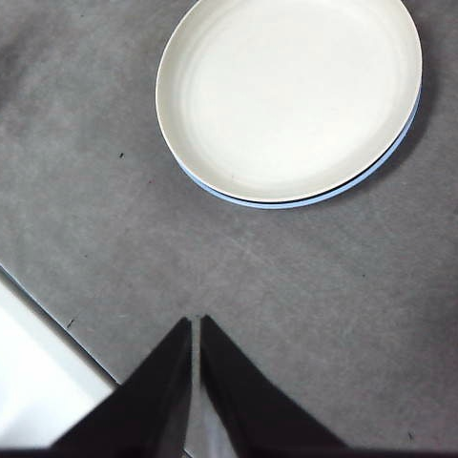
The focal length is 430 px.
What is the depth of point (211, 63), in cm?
38.3
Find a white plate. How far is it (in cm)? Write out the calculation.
Location: (288, 95)
Edge pixels: (156, 104), (418, 104)
Size in the image = 418 - 156 = 262 px
True size ~ 19.8 cm
Depth = focal length * true size / size in the image = 430 * 19.8 / 262 = 32.5 cm
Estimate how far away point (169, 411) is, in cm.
8.1
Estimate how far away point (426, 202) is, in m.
0.31
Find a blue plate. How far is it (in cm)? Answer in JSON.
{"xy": [322, 197], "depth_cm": 30.9}
